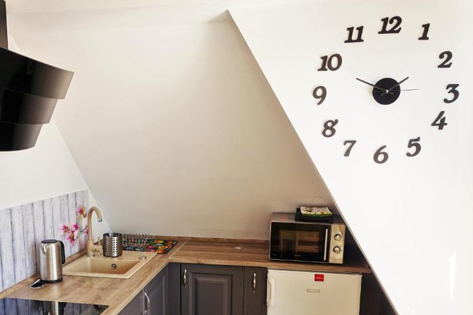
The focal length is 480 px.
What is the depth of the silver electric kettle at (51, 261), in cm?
264.5
